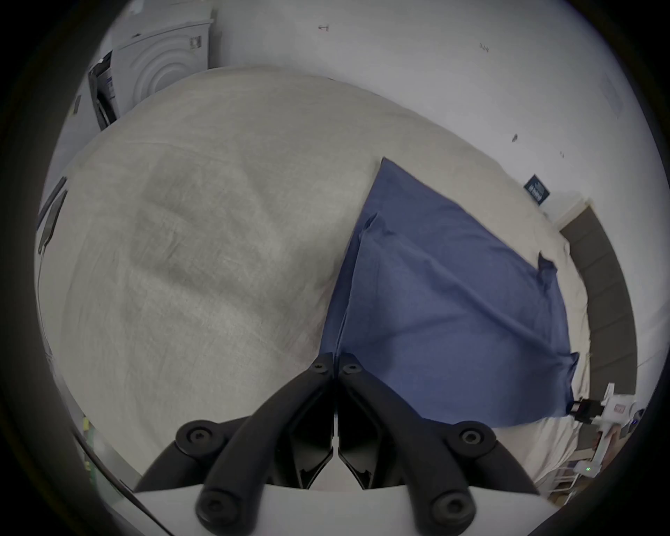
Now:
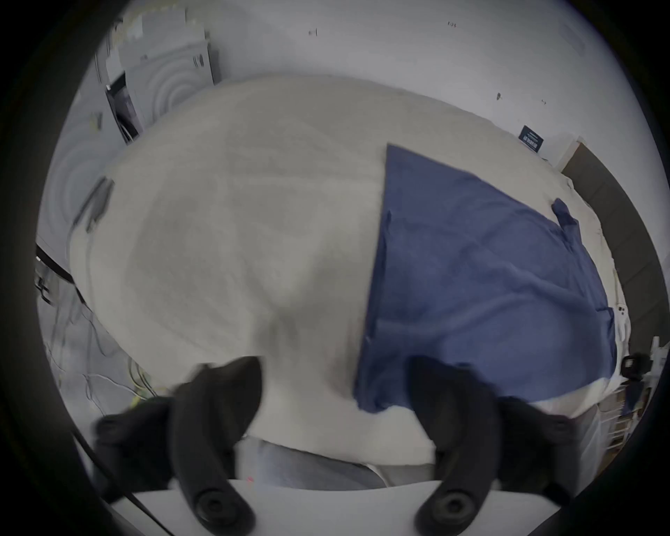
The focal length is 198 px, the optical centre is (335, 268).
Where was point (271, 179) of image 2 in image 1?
[162, 283]
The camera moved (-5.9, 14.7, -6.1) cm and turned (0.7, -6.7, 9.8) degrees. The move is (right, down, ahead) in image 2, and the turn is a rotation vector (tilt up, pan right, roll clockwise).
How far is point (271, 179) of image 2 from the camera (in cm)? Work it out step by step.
In image 1: (162, 283)
Lens distortion: too large to triangulate
Estimated depth ≈ 21.3 cm
